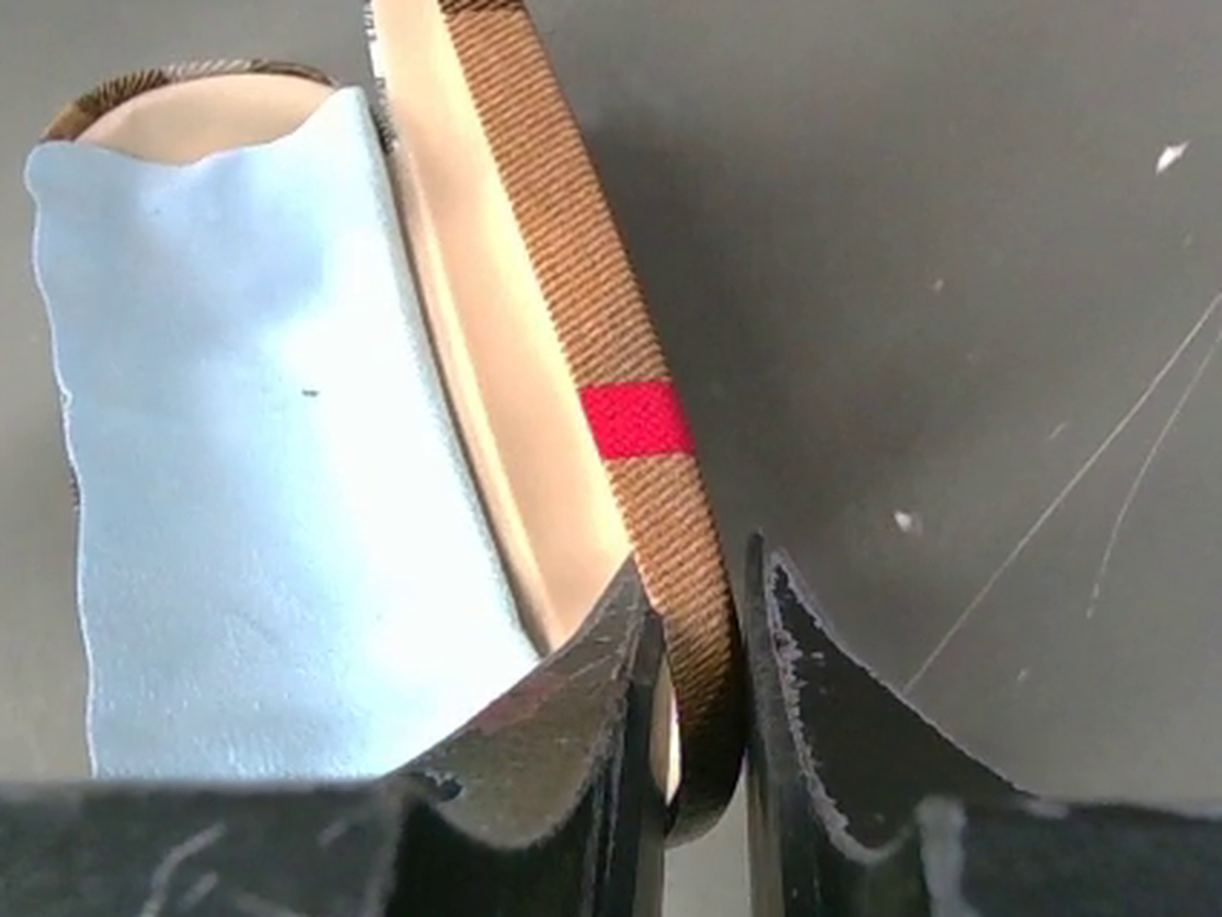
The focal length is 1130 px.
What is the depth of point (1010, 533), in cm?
21.7
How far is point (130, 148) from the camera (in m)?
0.203
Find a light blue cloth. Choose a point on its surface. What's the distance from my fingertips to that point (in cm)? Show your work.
Where the fingertips would meet: at (713, 574), depth ≈ 14.9 cm
Light blue cloth: at (297, 605), depth ≈ 17.6 cm
Ahead = object depth - fingertip depth = 17.6 - 14.9 = 2.7 cm
Right of the fingertips ≈ -6.6 cm
Down from the fingertips ≈ 0.9 cm
Straight-line distance = √(ahead² + right² + down²) = √(2.7² + (-6.6)² + 0.9²) = 7.2 cm
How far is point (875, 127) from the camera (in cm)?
23.3
